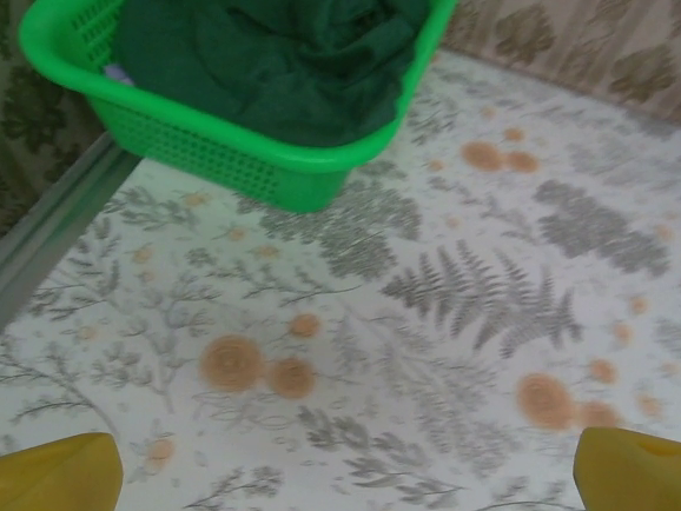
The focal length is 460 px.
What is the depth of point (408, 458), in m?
0.28
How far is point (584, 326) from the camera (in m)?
0.35
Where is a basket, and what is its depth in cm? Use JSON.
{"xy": [66, 34], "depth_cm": 31.9}
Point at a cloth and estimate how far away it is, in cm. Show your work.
Position in the image: (302, 71)
Edge pixels: (127, 73), (402, 73)
Span in the image = 402 − 127 = 275 px
Real span ≈ 20.0 cm
Depth = focal length × real span ÷ span in the image = 460 × 20.0 ÷ 275 = 33.5 cm
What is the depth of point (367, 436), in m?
0.29
